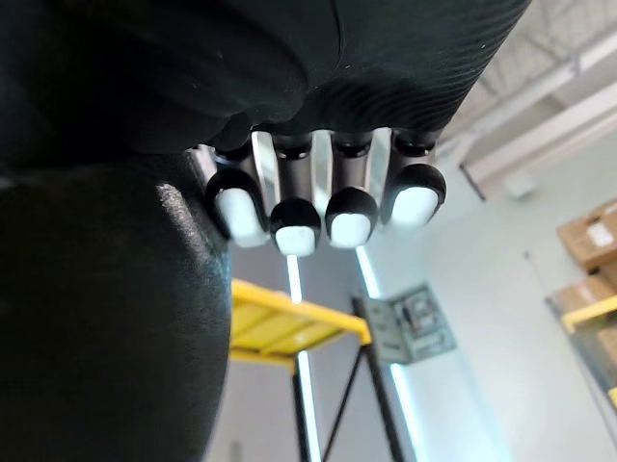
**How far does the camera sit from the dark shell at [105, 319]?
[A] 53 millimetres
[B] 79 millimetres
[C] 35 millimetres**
A

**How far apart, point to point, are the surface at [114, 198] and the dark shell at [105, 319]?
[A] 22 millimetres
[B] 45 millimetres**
A

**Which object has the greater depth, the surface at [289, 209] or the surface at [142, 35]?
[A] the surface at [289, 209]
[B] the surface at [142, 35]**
A

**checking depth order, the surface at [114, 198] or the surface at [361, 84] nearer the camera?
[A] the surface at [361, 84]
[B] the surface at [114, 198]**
B

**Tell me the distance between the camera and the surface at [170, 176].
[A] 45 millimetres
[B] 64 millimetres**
B

